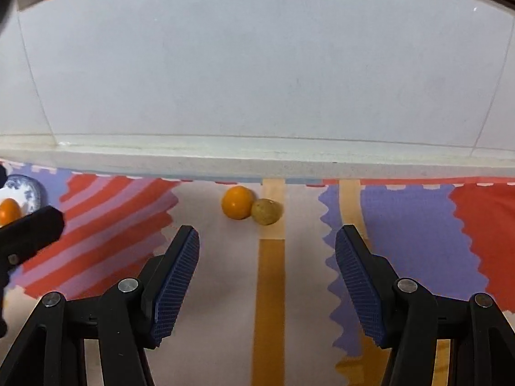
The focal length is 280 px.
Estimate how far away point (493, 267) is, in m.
0.221
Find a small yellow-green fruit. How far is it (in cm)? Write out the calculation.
Location: (266, 211)
Edges: (251, 207), (280, 217)
Size in pixels = √((280 − 251)² + (217 − 207)²) = 31 px
True size ≈ 3.3 cm
Distance from the camera = focal length × true size ÷ size in pixels = 280 × 3.3 ÷ 31 = 29.8 cm
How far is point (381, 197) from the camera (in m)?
0.306
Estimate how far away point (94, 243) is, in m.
0.256
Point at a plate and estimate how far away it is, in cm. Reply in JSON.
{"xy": [28, 190], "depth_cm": 29.7}
